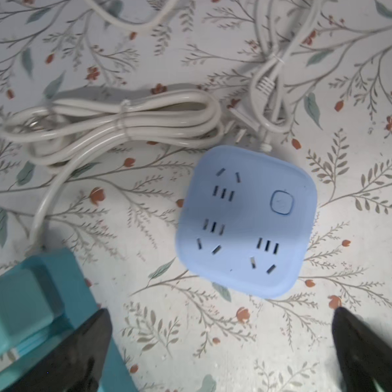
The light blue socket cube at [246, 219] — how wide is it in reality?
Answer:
Maybe 98 mm.
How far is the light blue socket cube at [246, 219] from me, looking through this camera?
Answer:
169 mm or so.
